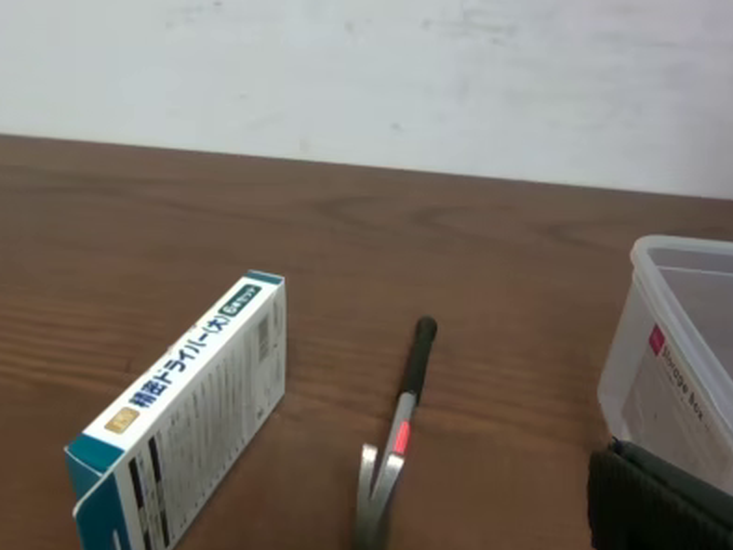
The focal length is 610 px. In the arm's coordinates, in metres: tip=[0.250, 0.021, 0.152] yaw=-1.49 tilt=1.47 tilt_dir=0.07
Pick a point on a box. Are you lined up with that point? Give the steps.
Box: pixel (149, 458)
Going straight down, the gripper lands: below the picture
Error right in the picture ≈ -0.044 m
Error up in the picture ≈ 0.088 m
Picture right, in the arm's axes = (cos(yaw), sin(yaw)) = (cos(-1.49), sin(-1.49)) = (0.081, -0.997)
Picture up, in the arm's axes = (-sin(yaw), cos(yaw)) = (0.997, 0.081)
Move = error right · picture right + error up · picture up = -0.044 · (0.081, -0.997) + 0.088 · (0.997, 0.081) = (0.084, 0.051) m
Goal = tip + move = (0.250, 0.021) + (0.084, 0.051) = (0.334, 0.072) m
Distance to move = √(0.084² + 0.051²) = 0.098 m
Lined up (within 0.02 m)? 0.098 ≥ 0.02, so no
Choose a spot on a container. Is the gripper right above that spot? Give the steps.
Container: pixel (713, 419)
Going straight down, the gripper lands: below the picture
Error right in the picture ≈ 0.157 m
Error up in the picture ≈ 0.088 m
Picture right, in the arm's axes = (cos(yaw), sin(yaw)) = (cos(-1.49), sin(-1.49)) = (0.081, -0.997)
Picture up, in the arm's axes = (-sin(yaw), cos(yaw)) = (0.997, 0.081)
Move = error right · picture right + error up · picture up = 0.157 · (0.081, -0.997) + 0.088 · (0.997, 0.081) = (0.100, -0.149) m
Goal = tip + move = (0.250, 0.021) + (0.100, -0.149) = (0.350, -0.128) m
Distance to move = √(0.100² + (-0.149)²) = 0.179 m
Lined up (within 0.02 m)? 0.179 ≥ 0.02, so no
